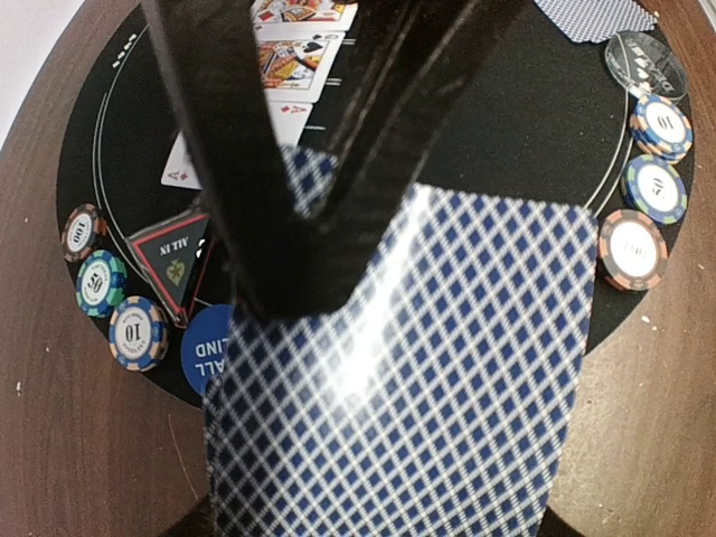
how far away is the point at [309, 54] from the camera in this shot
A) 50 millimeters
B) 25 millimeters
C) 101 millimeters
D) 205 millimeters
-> D) 205 millimeters
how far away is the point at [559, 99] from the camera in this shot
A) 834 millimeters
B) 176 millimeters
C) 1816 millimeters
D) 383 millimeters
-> B) 176 millimeters
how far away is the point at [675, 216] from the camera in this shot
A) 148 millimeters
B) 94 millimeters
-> A) 148 millimeters
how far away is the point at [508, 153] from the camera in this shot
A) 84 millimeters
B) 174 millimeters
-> B) 174 millimeters
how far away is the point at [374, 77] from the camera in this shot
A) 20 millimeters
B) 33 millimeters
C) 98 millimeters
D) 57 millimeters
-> D) 57 millimeters
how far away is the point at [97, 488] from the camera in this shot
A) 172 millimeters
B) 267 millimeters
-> A) 172 millimeters
